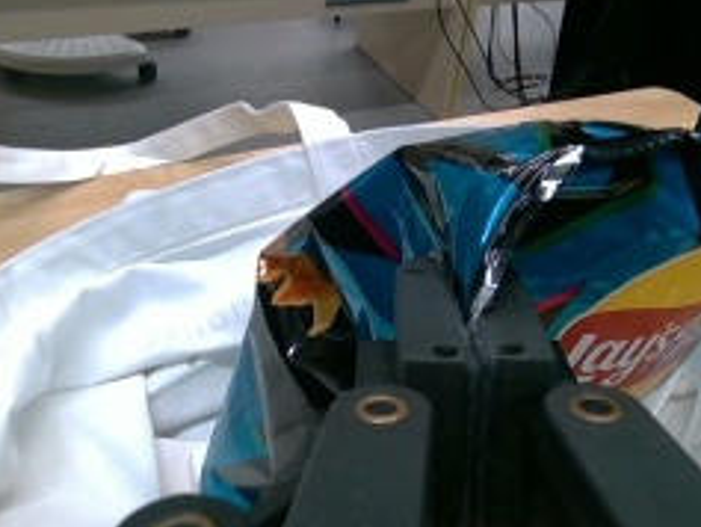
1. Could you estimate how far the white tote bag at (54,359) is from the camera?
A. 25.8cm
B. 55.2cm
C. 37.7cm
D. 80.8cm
A
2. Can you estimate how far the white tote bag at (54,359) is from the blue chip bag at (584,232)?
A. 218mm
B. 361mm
A
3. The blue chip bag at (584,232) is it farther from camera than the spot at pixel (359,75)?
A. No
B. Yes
A
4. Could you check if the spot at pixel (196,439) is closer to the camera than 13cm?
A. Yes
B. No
B
